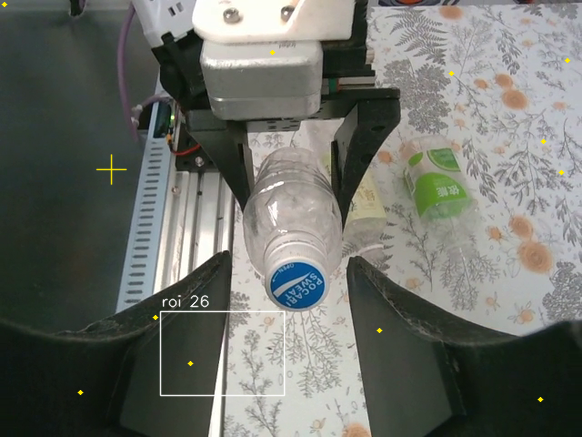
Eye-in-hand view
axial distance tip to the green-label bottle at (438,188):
21.9 centimetres
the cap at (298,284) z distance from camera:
15.8 centimetres
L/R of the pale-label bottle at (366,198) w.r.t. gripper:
Right
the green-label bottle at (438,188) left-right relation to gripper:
Right
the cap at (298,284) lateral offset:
Right 0.4 centimetres
